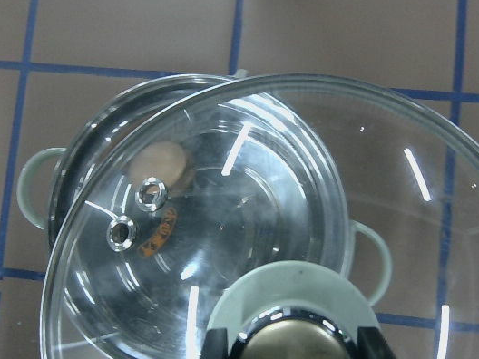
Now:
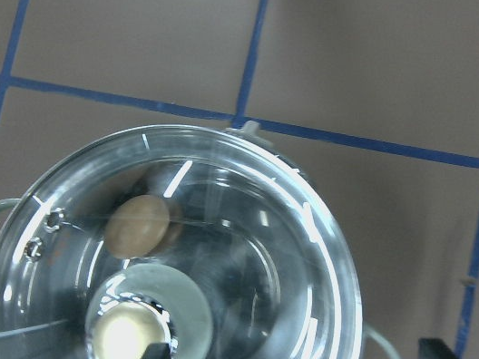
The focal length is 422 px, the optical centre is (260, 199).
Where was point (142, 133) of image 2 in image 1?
[156, 81]
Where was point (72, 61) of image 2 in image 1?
[83, 44]
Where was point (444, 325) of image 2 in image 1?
[429, 237]
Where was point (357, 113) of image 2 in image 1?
[335, 64]
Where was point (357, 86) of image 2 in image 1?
[333, 40]
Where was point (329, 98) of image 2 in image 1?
[310, 53]
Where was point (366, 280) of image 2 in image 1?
[356, 206]
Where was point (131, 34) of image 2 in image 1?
[132, 16]
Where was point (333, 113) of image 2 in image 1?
[314, 66]
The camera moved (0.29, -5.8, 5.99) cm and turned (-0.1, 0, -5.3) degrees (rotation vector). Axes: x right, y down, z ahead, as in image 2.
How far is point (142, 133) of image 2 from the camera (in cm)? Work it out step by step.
In image 1: (156, 81)
Lens distortion: small
With the camera's turn undone = (156, 81) rotated by (0.1, 0, 5.3) degrees = (167, 71)
Shift in y = 71 − 133 = -62 px
Pixels from centre = 71 − 199 = -128 px
Depth = (focal length × move down − pixels from centre × move ahead) ÷ shift = (422 × (-5.8) − (-128) × 5.99) ÷ (-62) = (-2447.6 − (-766.72)) ÷ (-62) = -1680.88 ÷ (-62) = 27.1 cm
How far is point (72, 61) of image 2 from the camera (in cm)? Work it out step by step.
In image 1: (83, 44)
Lens distortion: small
With the camera's turn undone = (83, 44) rotated by (0.1, 0, 5.3) degrees = (98, 27)
Shift in y = 27 − 61 = -34 px
Pixels from centre = 27 − 199 = -172 px
Depth = (focal length × move down − pixels from centre × move ahead) ÷ shift = (422 × (-5.8) − (-172) × 5.99) ÷ (-34) = (-2447.6 − (-1030.28)) ÷ (-34) = -1417.32 ÷ (-34) = 41.7 cm
